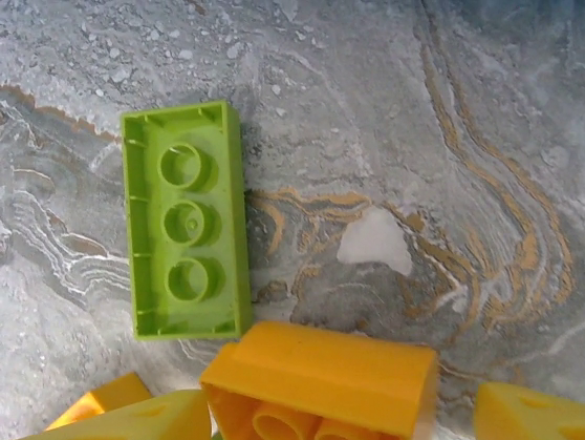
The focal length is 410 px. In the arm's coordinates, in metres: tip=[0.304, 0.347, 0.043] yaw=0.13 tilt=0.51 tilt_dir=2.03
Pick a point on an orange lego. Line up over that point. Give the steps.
Orange lego: at (325, 386)
Where the gripper would land: (341, 405)
Gap right in the image ~ -0.002 m
Gap up in the image ~ 0.005 m
Image right, in the arm's axes = (cos(yaw), sin(yaw)) = (cos(0.13), sin(0.13)) = (0.992, 0.130)
Image up, in the arm's axes = (-sin(yaw), cos(yaw)) = (-0.130, 0.992)
Move = gap right * image right + gap up * image up = -0.002 * (0.992, 0.130) + 0.005 * (-0.130, 0.992) = (-0.003, 0.005) m
New position = tip + move = (0.304, 0.347) + (-0.003, 0.005) = (0.301, 0.352) m
Distance to move = sqrt((-0.003)**2 + 0.005**2) = 0.006 m
Lined up to begin with (within 0.02 m)? 0.006 < 0.02, so yes
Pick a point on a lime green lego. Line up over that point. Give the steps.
Lime green lego: at (188, 234)
Where the gripper would land: (341, 405)
Gap right in the image ~ -0.046 m
Gap up in the image ~ 0.041 m
Image right, in the arm's axes = (cos(yaw), sin(yaw)) = (cos(0.13), sin(0.13)) = (0.992, 0.130)
Image up, in the arm's axes = (-sin(yaw), cos(yaw)) = (-0.130, 0.992)
Move = gap right * image right + gap up * image up = -0.046 * (0.992, 0.130) + 0.041 * (-0.130, 0.992) = (-0.051, 0.035) m
New position = tip + move = (0.304, 0.347) + (-0.051, 0.035) = (0.253, 0.382) m
Distance to move = sqrt((-0.051)**2 + 0.035**2) = 0.062 m
Lined up to begin with (within 0.02 m)? 0.062 >= 0.02, so no
